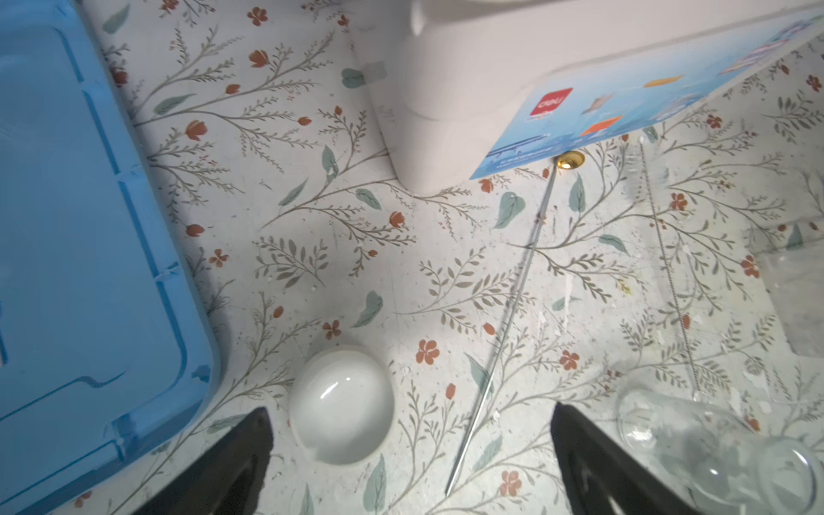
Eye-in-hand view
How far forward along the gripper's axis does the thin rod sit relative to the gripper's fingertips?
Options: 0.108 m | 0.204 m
0.108 m
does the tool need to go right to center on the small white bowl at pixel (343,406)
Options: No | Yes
No
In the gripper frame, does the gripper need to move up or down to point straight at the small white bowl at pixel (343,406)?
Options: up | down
down
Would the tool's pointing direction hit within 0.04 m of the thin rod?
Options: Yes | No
No
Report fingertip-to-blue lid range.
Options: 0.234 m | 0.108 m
0.234 m
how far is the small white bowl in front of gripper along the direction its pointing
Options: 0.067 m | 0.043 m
0.067 m
